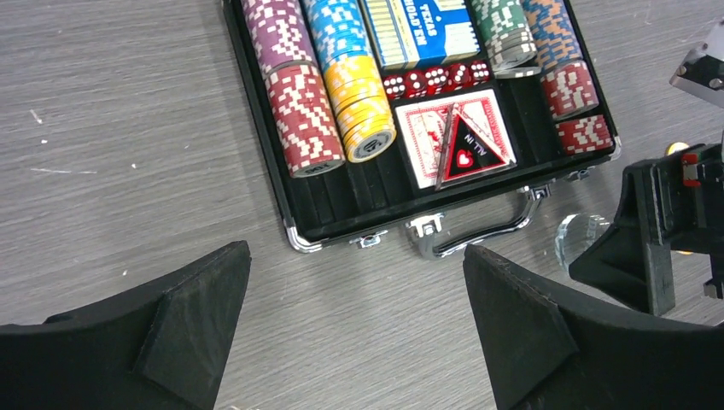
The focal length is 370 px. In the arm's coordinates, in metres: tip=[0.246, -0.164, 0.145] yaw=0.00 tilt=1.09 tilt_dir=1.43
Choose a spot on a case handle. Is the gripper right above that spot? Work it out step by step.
Case handle: at (426, 226)
Going straight down, the gripper lands at: (312, 265)
Gap right in the image: about 0.078 m
Gap up in the image: about 0.027 m
Image right, in the arm's axes = (cos(yaw), sin(yaw)) = (cos(0.00), sin(0.00)) = (1.000, 0.000)
Image up, in the arm's axes = (-sin(yaw), cos(yaw)) = (0.000, 1.000)
Move = gap right * image right + gap up * image up = 0.078 * (1.000, 0.000) + 0.027 * (0.000, 1.000) = (0.078, 0.027) m
New position = tip + move = (0.246, -0.164) + (0.078, 0.027) = (0.324, -0.137) m
Length of the move = sqrt(0.078^2 + 0.027^2) = 0.083 m
Lined up (within 0.02 m)? 0.083 >= 0.02, so no
